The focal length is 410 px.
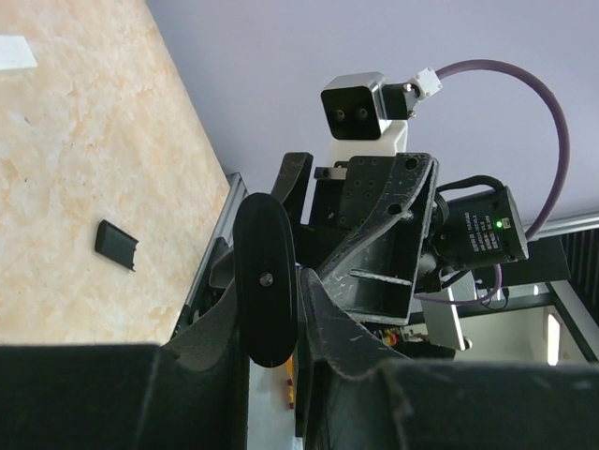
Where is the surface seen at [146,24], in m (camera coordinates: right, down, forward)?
(-0.243, -0.316, 0.623)

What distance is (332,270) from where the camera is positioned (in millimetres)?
202

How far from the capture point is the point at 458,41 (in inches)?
27.73

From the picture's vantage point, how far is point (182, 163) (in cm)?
64.9

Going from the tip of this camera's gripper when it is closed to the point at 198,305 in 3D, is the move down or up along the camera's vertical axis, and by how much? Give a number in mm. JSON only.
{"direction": "down", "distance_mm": 99}

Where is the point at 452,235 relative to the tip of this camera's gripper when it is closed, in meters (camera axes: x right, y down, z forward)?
(0.121, -0.011, 0.157)

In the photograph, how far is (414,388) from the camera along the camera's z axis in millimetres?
38

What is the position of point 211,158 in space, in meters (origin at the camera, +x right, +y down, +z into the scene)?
(-0.169, -0.126, 0.768)

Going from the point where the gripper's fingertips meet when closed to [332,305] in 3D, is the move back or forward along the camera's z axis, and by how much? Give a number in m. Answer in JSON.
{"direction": "back", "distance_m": 0.043}

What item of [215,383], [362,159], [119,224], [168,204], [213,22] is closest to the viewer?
[215,383]

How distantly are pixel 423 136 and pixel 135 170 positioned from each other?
1.812 ft

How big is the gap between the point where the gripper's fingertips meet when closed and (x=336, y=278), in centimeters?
6.6

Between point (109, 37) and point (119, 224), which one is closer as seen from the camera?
point (119, 224)

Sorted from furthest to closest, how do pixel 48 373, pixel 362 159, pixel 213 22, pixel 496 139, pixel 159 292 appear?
pixel 496 139 > pixel 213 22 > pixel 159 292 > pixel 362 159 > pixel 48 373

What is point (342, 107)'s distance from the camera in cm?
28.6

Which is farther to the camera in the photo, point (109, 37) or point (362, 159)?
point (109, 37)

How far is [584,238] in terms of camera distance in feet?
12.616

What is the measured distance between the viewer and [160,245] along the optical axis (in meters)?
0.539

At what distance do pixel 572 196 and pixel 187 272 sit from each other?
794 mm

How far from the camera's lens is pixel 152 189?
546mm

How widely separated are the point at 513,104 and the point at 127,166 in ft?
2.231

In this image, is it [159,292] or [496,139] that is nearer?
[159,292]

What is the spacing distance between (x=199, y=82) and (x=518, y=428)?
820 millimetres

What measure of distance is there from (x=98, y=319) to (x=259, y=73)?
53.4cm

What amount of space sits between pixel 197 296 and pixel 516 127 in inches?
26.04

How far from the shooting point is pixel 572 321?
383.2 cm

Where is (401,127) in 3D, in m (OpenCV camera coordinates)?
(0.070, -0.068, 0.286)
